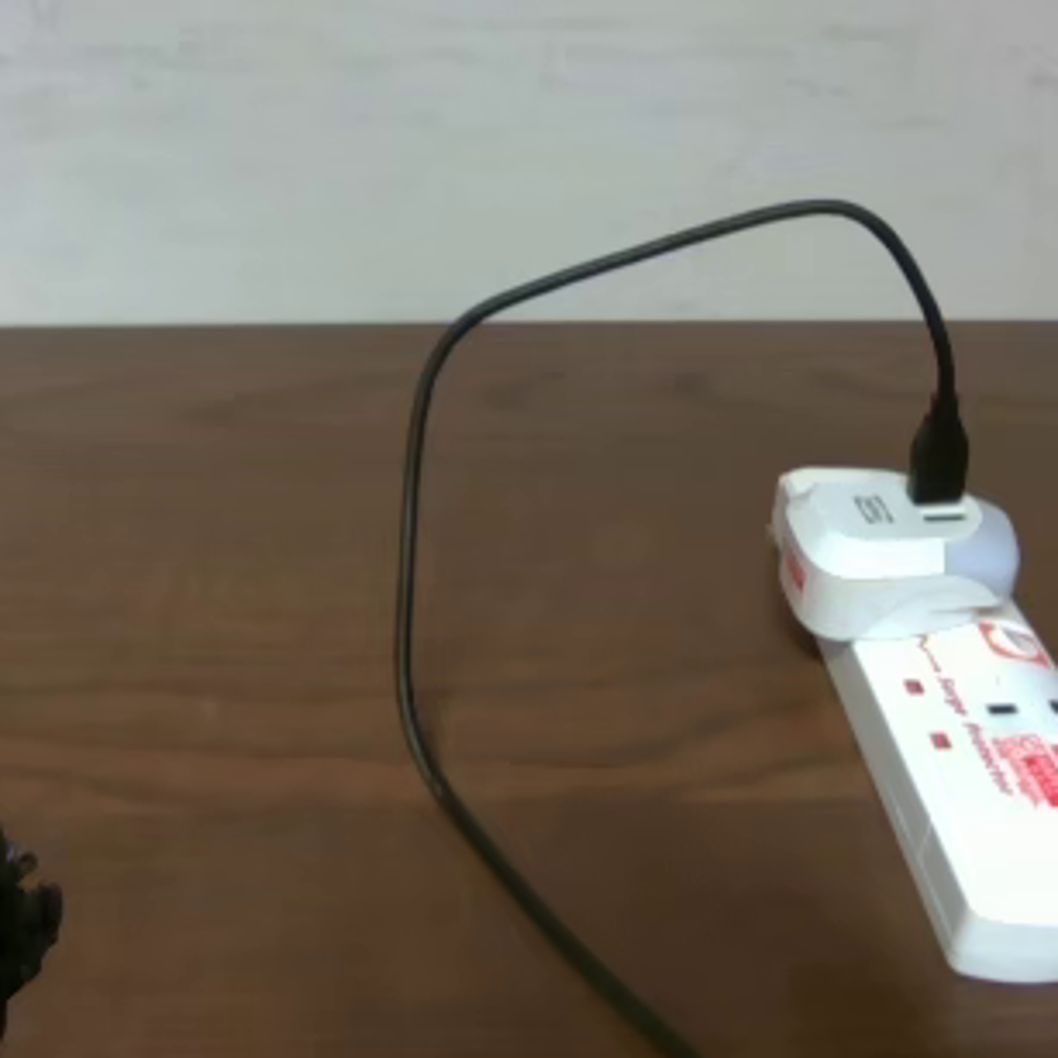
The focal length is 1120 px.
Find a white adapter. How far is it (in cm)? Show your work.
Position in the image: (890, 563)
Endpoints: (780, 554), (1014, 554)
Size in pixels = 1014 - 780 = 234 px
True size: about 7.1 cm
Depth = focal length * true size / size in pixels = 1120 * 7.1 / 234 = 34.0 cm
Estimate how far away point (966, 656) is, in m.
0.332
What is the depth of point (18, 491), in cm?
45.5
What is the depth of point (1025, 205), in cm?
60.5
